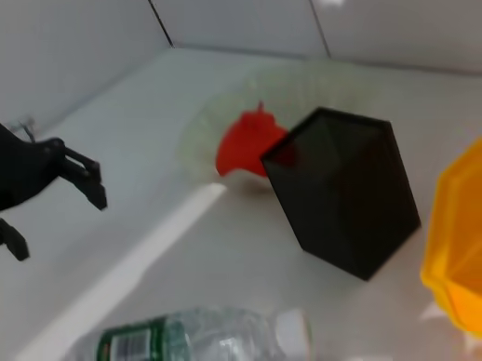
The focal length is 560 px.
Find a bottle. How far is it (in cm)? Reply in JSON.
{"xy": [199, 333], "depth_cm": 41.7}
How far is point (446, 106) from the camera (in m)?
0.576
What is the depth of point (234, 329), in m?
0.453
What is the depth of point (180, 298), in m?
0.510
